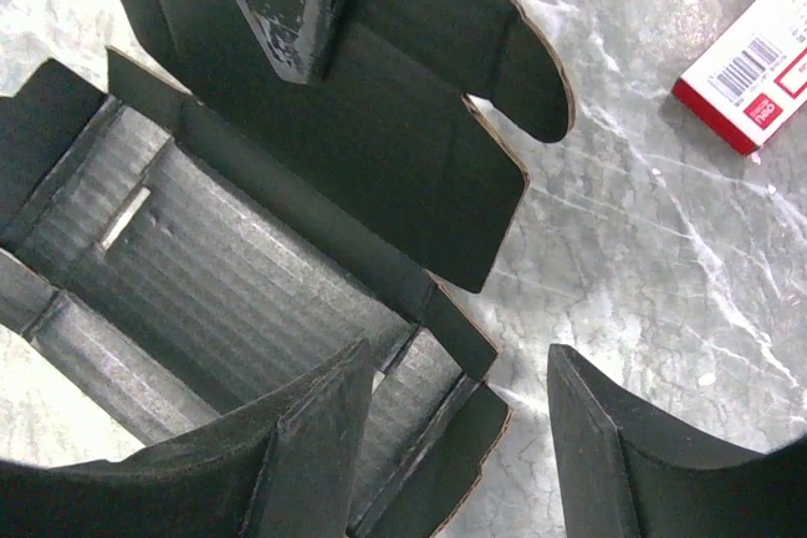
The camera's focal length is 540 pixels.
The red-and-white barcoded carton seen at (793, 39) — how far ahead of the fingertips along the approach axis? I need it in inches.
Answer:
4 in
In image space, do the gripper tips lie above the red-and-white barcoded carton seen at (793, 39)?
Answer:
No
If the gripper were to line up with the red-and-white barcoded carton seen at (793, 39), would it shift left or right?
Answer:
Right
